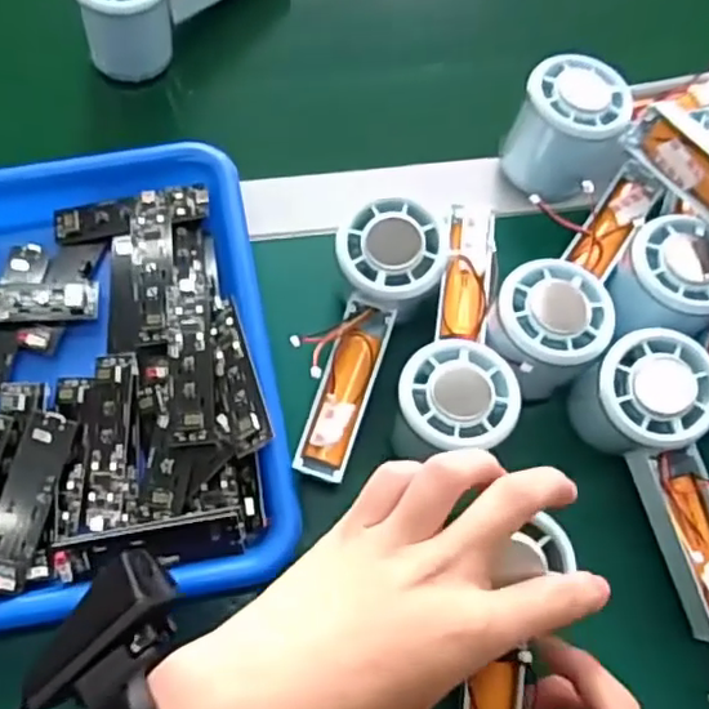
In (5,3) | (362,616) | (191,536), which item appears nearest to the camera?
(362,616)

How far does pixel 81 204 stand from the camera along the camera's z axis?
43.1 cm

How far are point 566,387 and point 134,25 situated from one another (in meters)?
0.34

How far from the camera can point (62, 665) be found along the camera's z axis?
279 mm

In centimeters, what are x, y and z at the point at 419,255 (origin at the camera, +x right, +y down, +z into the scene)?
(3.2, -4.8, 38.1)

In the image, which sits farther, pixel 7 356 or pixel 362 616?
pixel 7 356

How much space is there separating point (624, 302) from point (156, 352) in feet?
0.84

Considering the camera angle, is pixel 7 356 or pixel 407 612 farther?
pixel 7 356

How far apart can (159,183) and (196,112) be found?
0.536 feet

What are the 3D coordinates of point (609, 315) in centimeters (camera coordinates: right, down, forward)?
(12.4, -1.8, 37.7)

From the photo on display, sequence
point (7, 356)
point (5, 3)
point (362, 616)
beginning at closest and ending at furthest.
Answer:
1. point (362, 616)
2. point (7, 356)
3. point (5, 3)

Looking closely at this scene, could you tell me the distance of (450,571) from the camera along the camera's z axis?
27.7 centimetres

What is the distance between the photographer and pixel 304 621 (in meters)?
0.26

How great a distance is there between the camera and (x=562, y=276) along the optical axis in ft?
1.26

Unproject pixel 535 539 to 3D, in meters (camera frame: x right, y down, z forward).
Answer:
(0.081, 0.085, 0.337)

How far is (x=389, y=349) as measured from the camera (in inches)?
16.12

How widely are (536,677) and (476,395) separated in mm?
132

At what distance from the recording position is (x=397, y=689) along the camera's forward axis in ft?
0.84

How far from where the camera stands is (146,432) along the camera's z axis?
38.9 cm

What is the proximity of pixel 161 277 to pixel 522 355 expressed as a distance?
200 mm

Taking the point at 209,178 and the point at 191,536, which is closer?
the point at 191,536

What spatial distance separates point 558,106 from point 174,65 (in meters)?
0.26

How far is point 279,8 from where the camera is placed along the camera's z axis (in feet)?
1.79
